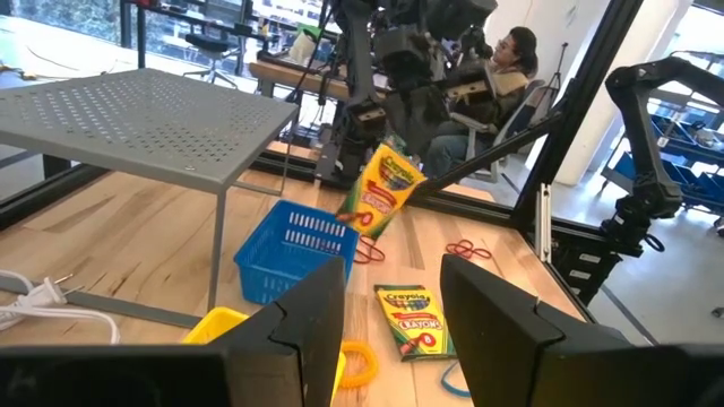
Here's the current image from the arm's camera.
**Question:** Sideways move to line up with the yellow-and-green crayon box at pixel (415, 318), please. A rough figure will do.
**Answer:** Something like 47 millimeters right.

**Question:** What advance is still needed to bring the fingertips level with the yellow-and-green crayon box at pixel (415, 318)? A rough figure will do.
**Answer:** Around 251 millimeters to go.

**Question:** How far should the fingers shift up or down, in the wrist frame, to be in line with the yellow-and-green crayon box at pixel (415, 318)? A rough figure will do.
**Answer:** Estimate: 205 millimeters down.

